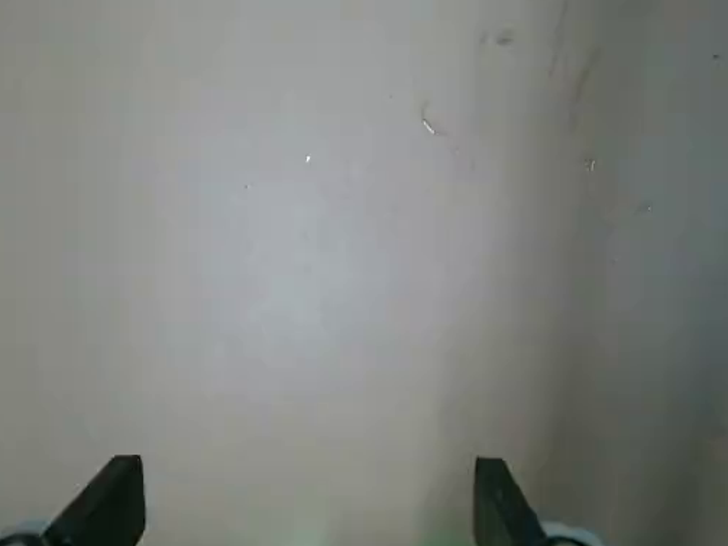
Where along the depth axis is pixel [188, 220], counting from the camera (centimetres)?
62.0 centimetres
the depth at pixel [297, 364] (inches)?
25.8 inches
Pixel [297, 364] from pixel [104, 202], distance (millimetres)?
286 millimetres
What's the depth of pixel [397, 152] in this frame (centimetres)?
58.0 centimetres
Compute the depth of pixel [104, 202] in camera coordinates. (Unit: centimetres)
62.2 centimetres
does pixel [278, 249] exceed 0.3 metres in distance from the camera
Yep
